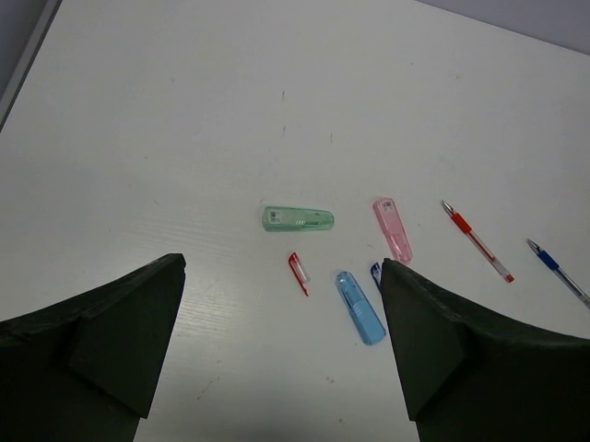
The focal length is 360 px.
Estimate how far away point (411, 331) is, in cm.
10.9
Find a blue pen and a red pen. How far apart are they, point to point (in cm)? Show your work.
Blue pen: at (539, 252), depth: about 49.3 cm
Red pen: at (455, 216), depth: about 47.7 cm
Offset across the image: about 13.3 cm
Depth offset = 49.3 - 47.7 = 1.6 cm
Total distance = sqrt(offset across the image^2 + depth offset^2) = sqrt(13.3^2 + 1.6^2) = 13.4 cm
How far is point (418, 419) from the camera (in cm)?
10.4
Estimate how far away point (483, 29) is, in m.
0.62
